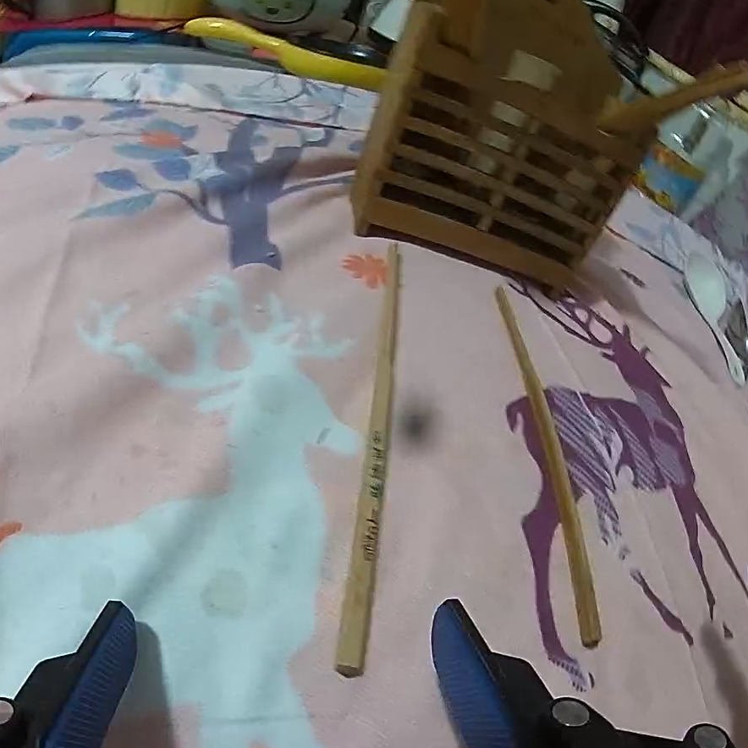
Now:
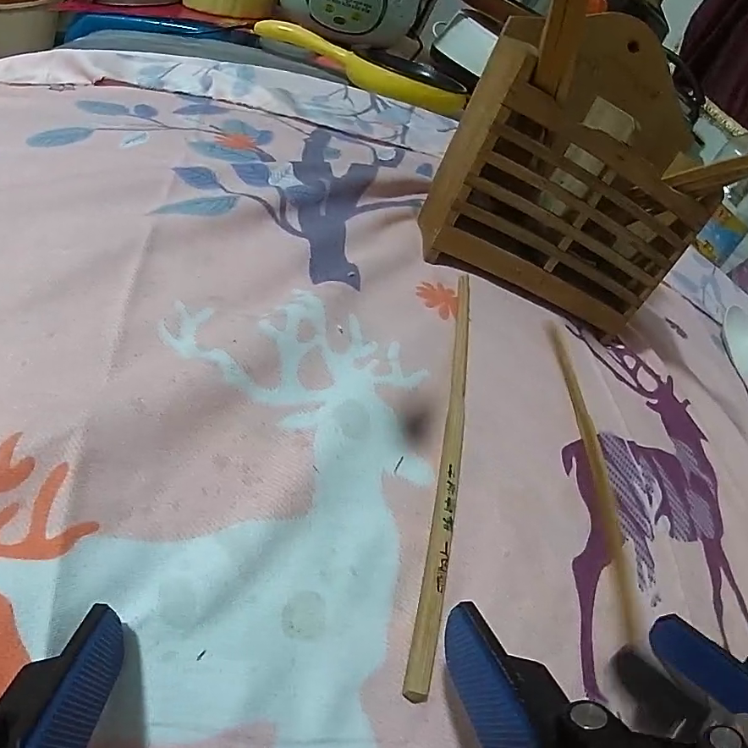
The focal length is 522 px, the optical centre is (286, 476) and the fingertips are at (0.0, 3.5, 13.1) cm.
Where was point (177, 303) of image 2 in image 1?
[94, 303]
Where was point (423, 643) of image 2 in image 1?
[353, 613]
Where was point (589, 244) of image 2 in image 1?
[524, 199]
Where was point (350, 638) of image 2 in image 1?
[275, 613]
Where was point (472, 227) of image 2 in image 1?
[400, 195]
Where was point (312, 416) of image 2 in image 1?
[229, 396]
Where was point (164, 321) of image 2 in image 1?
[81, 321]
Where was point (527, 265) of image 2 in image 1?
[461, 227]
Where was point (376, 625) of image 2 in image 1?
[303, 598]
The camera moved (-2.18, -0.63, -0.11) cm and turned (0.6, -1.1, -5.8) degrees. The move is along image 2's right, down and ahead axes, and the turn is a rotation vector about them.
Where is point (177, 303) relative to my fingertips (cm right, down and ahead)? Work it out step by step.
Same point in image 1: (94, 303)
Lens distortion: too large to triangulate
Depth ≈ 18.4 cm
Right of the camera ≈ -4.1 cm
Down from the camera ≈ -6.5 cm
Offset = (right, down, depth) - fingertips = (-4.1, -6.5, 18.4) - (0.0, 3.5, 13.1) = (-4.1, -10.0, 5.3) cm
Is that point where the fingertips would close? no
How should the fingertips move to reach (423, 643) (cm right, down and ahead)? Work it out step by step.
Same point in image 1: (353, 613)
Lens distortion: too large to triangulate
Depth ≈ 14.2 cm
Right of the camera ≈ 4.0 cm
Down from the camera ≈ 4.8 cm
Offset = (right, down, depth) - fingertips = (4.0, 4.8, 14.2) - (0.0, 3.5, 13.1) = (4.0, 1.3, 1.1) cm
Is that point where the fingertips would close? maybe
